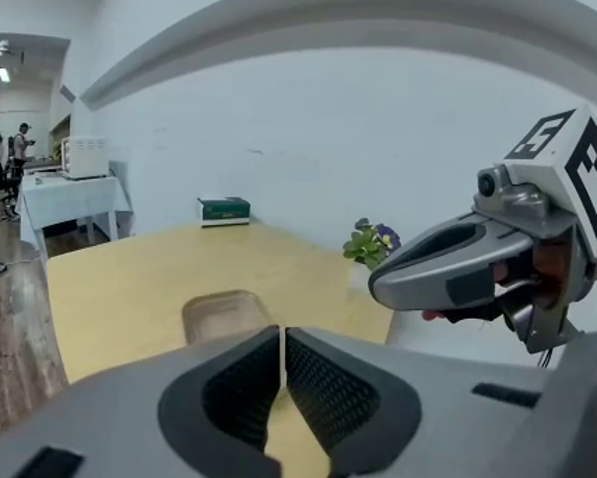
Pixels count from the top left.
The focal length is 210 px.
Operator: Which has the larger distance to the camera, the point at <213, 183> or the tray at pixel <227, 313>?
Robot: The point at <213, 183>.
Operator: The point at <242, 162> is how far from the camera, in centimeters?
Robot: 71 centimeters.
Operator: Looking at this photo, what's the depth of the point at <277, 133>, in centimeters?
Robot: 63 centimeters.
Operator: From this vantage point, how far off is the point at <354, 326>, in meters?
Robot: 0.34 meters.
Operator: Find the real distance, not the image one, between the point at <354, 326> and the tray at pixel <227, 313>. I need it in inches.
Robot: 8 inches.
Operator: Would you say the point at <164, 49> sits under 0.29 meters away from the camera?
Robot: No.
